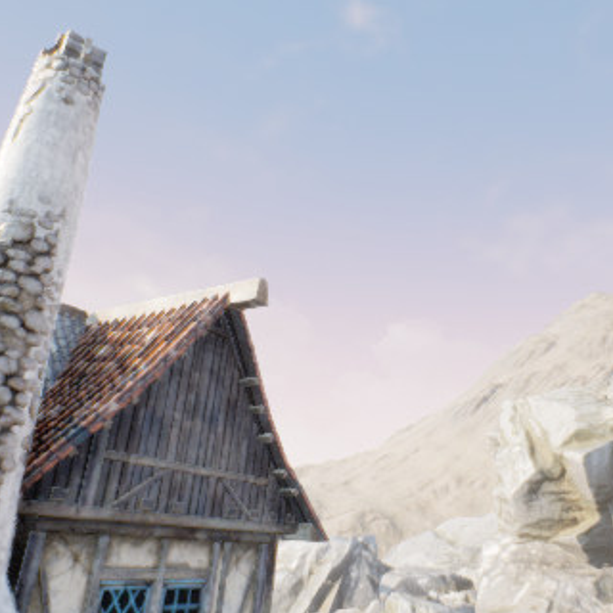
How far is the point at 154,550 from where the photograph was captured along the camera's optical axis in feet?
24.3

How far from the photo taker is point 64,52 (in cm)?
700

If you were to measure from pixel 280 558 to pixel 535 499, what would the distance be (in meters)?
15.8

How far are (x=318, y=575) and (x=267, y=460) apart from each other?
29154 mm

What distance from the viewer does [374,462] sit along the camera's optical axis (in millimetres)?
79204

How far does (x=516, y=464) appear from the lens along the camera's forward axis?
35763 mm

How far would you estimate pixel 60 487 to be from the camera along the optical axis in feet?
21.1

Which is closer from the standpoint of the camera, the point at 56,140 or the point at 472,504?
the point at 56,140

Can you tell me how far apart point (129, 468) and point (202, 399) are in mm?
1318

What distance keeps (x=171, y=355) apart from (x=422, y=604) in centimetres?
2801

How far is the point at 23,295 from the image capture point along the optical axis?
594 centimetres

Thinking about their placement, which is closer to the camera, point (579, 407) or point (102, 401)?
point (102, 401)

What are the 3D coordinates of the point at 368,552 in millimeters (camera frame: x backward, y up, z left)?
(-35689, -14138, -3744)

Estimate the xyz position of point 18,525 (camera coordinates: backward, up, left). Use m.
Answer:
(-6.23, -2.09, 2.72)

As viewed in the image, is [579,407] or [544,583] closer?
[544,583]

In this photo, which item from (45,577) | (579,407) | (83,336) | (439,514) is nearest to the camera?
(45,577)

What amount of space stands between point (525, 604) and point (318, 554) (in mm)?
12042

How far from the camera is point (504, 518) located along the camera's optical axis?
117 feet

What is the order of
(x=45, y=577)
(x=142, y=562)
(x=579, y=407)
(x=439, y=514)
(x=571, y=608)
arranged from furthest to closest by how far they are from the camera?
(x=439, y=514), (x=579, y=407), (x=571, y=608), (x=142, y=562), (x=45, y=577)

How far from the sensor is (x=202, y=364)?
26.8 ft

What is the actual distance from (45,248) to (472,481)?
63.2 meters

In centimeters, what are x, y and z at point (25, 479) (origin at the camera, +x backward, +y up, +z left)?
(-585, -155, 250)

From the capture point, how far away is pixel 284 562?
37945 millimetres
